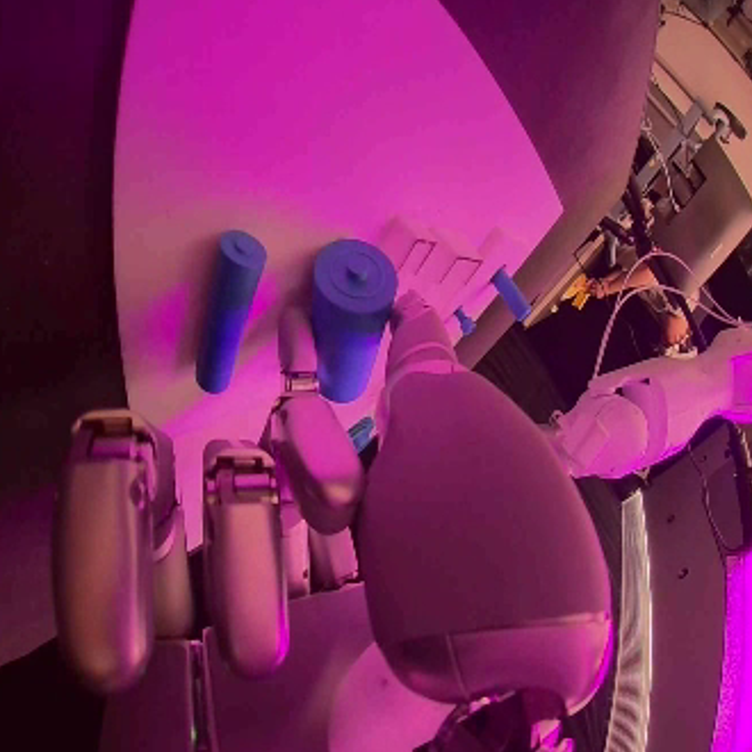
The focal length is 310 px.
Q: Which horizontal direction in the camera image points from the thinner blue peg seen at (231, 306) toward the thick blue cylinder seen at (349, 315): right or left?
A: Right
Q: Sweeping across the picture rightward, which of the thick blue cylinder seen at (349, 315) or the thinner blue peg seen at (231, 306) gets touched last?
A: The thick blue cylinder
